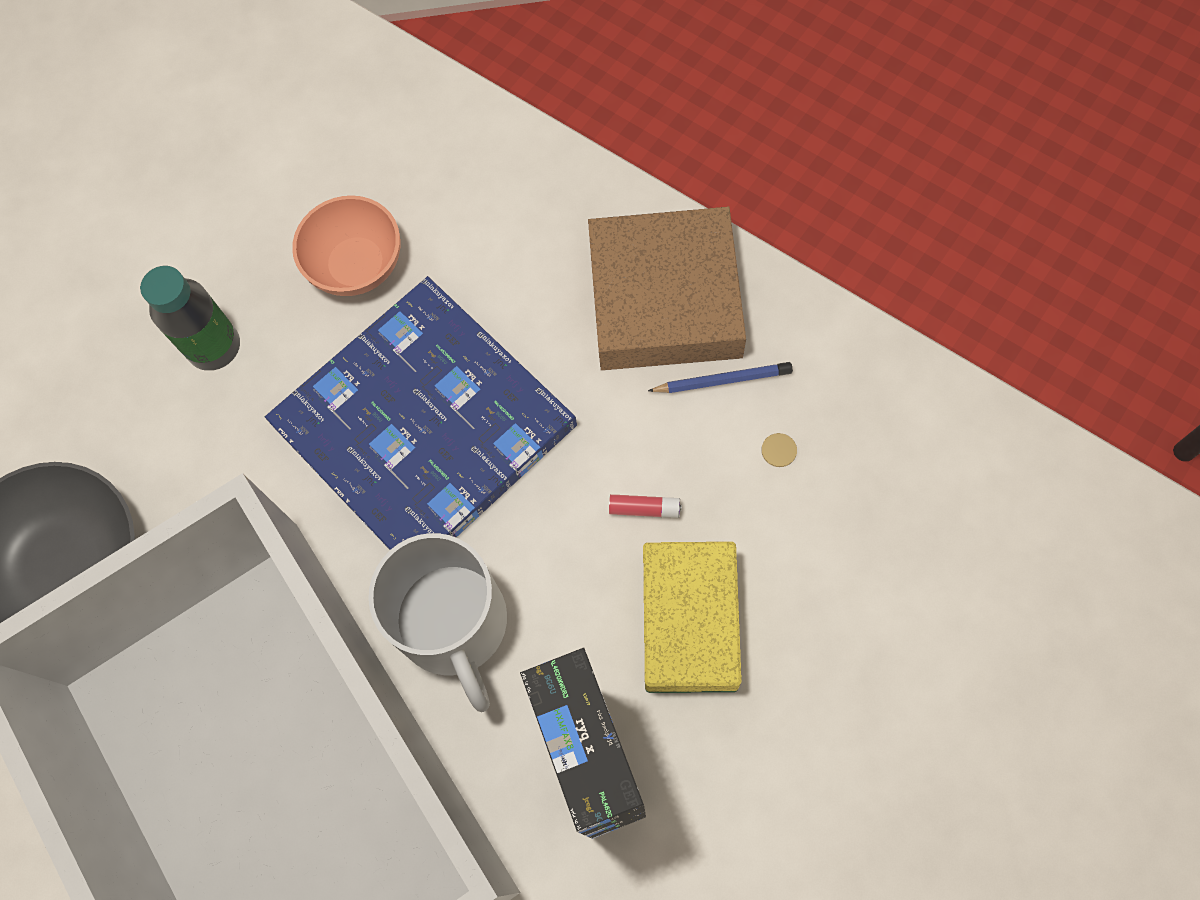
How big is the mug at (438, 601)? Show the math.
Actual size ~ 10.1 cm
Opposite edges: (382, 559), (498, 646)
Apparent size = sqrt((498 - 382)**2 + (646 - 559)**2) = 145 px
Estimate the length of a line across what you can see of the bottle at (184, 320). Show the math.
Actual size ~ 4.1 cm
Opposite edges: (167, 336), (211, 297)
Apparent size = sqrt((211 - 167)**2 + (336 - 297)**2) = 59 px
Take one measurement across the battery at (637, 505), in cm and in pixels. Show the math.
Actual size ~ 5.1 cm
Opposite edges: (609, 504), (681, 508)
Apparent size = sqrt((681 - 609)**2 + (508 - 504)**2) = 72 px
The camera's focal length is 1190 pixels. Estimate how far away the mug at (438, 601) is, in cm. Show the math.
Distance = focal length * actual size / apparent size = 1190 * 10.1 / 145 = 82.9 cm
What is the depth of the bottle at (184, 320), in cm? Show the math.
Distance = focal length * actual size / apparent size = 1190 * 4.1 / 59 = 82.7 cm
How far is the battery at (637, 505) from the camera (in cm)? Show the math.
Distance = focal length * actual size / apparent size = 1190 * 5.1 / 72 = 84.3 cm
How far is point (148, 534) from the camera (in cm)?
73.6
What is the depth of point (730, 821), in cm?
78.0
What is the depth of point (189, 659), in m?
0.828
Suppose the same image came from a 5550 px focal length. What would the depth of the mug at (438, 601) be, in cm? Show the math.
Distance = focal length * actual size / apparent size = 5550 * 10.1 / 145 = 386.6 cm
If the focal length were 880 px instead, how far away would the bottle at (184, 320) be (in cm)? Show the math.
Distance = focal length * actual size / apparent size = 880 * 4.1 / 59 = 61.2 cm
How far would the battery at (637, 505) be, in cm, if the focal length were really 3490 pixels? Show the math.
Distance = focal length * actual size / apparent size = 3490 * 5.1 / 72 = 247.2 cm
